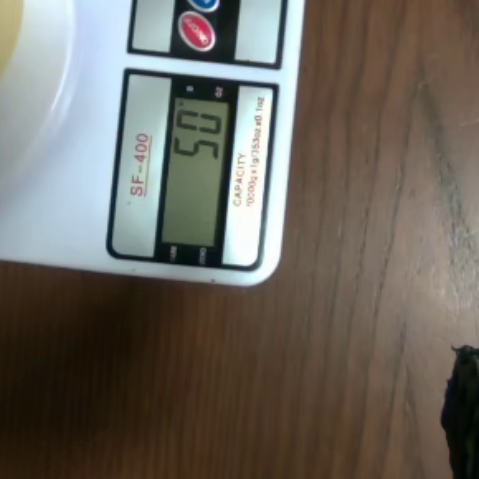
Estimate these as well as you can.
Of the two upright gridlines in a rule-of-thirds overlay, which one, left or right, is more distant from the scale @ 109,172?
=> right
If x were measured leftward from the right edge, which of the scale @ 109,172 and the image centre would have the higher x, the centre or the object?
=> the object
